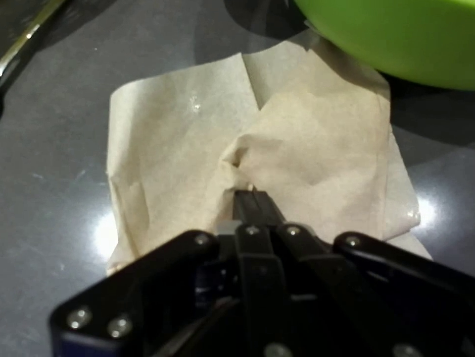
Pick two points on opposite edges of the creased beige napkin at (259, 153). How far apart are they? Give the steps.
Actual size ≈ 14.7 cm
Edges: (106, 161), (398, 146)
Size in pixels = √((398 - 106)² + (161 - 146)²) = 292 px
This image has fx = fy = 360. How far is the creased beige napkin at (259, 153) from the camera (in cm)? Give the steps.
Depth = focal length × actual size / size in pixels = 360 × 14.7 / 292 = 18.1 cm
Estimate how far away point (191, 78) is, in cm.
19.7
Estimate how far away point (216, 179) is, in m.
0.178
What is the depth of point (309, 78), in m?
0.191
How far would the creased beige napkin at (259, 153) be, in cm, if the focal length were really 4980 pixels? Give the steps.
Depth = focal length × actual size / size in pixels = 4980 × 14.7 / 292 = 250.7 cm
